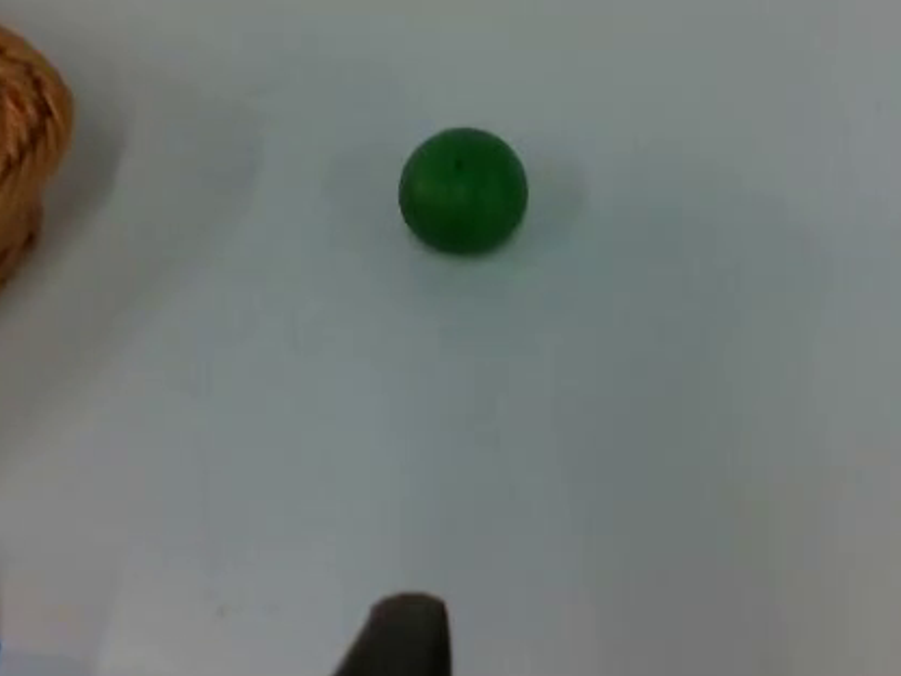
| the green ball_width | 4.4 centimeters. |
